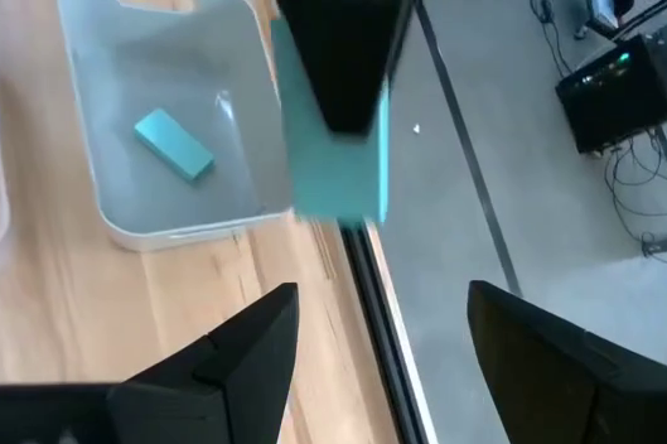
I'd like to know the vertical offset, gripper frame, from my fingers' line to the blue block at (x=160, y=133). Report lengths in centimeters.
=> 1.1 cm up
How far does the blue block at (x=160, y=133) sit to either side of the jaws in centimeters?
=> 16.8 cm left
Along the direction of approach, how far does the blue block at (x=160, y=133) lie ahead of the tips in centimeters?
=> 24.8 cm
